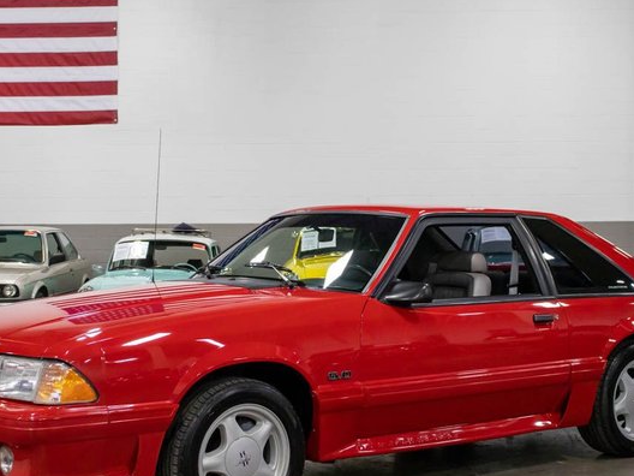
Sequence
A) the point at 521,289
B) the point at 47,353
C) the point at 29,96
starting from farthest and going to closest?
the point at 29,96
the point at 521,289
the point at 47,353

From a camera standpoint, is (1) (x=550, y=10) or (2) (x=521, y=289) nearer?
(2) (x=521, y=289)

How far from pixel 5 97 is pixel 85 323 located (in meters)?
11.6

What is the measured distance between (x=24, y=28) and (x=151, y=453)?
1204cm

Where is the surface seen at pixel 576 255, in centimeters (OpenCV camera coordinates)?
(138, 9, 451)

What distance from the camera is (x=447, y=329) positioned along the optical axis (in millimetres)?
3798

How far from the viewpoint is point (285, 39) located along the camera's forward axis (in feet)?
45.9

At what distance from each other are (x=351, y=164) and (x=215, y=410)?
1104cm

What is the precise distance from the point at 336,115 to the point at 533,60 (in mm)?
3404

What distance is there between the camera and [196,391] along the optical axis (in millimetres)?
3210

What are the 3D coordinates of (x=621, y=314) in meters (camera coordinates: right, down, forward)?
(1.58, 0.40, 4.41)

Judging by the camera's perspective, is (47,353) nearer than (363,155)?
Yes

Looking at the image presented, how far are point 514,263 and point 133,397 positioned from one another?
2.19 m

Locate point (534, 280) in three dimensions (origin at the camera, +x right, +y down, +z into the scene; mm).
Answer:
(1098, 215, 4280)

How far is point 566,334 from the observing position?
164 inches

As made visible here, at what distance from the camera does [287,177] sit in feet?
45.8

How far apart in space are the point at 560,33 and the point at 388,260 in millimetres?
11543

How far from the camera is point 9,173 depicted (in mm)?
13738

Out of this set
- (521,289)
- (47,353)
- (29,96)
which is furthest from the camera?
(29,96)

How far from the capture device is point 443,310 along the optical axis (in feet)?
12.6

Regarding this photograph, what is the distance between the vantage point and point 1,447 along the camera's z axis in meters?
3.00

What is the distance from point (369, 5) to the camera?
46.1ft
